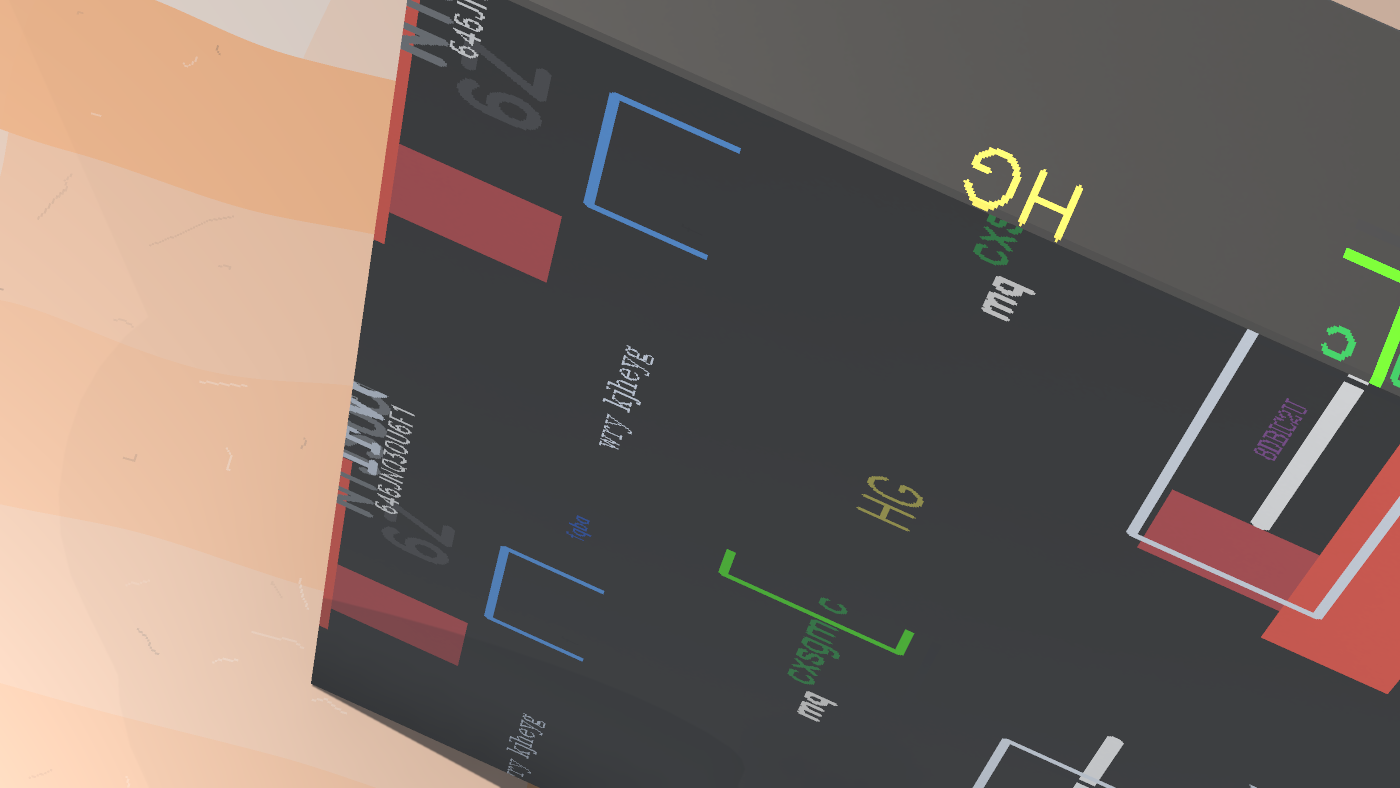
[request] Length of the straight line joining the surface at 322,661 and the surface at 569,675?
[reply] About 6.7 cm.
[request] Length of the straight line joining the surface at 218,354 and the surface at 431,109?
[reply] About 25.8 cm.
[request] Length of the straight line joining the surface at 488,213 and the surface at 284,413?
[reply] About 23.3 cm.
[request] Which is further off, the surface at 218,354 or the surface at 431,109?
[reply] The surface at 218,354.
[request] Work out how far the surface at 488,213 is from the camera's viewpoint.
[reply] About 61.4 cm.
